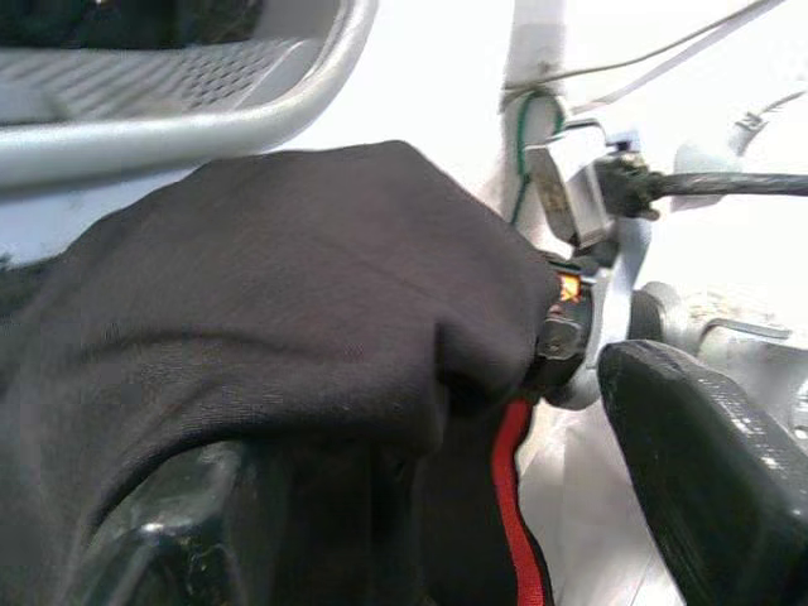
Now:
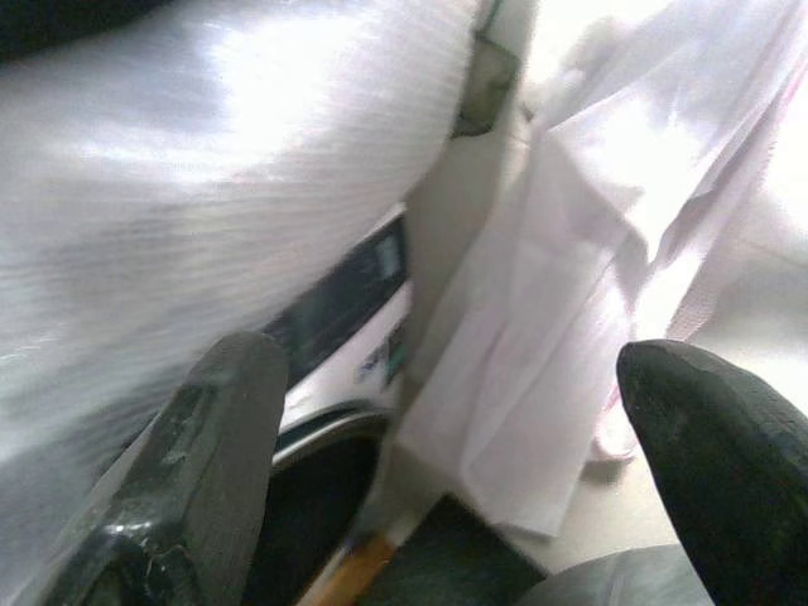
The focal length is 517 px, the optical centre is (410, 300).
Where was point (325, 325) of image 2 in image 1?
out of view
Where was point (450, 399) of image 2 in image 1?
out of view
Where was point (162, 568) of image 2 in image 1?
on the gripper
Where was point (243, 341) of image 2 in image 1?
on the gripper
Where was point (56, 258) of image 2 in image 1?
out of view
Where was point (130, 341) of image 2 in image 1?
out of view
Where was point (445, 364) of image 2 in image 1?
out of view
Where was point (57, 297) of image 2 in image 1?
out of view
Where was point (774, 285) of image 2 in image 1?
out of view
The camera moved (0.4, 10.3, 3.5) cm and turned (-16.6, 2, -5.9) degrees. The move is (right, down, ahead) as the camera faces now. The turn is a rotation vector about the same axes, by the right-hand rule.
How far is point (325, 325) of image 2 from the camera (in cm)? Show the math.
Same point in image 1: out of view, so can't triangulate
Estimated depth ≈ 42.6 cm
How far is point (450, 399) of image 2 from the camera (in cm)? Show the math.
Same point in image 1: out of view, so can't triangulate
Estimated depth ≈ 61.4 cm
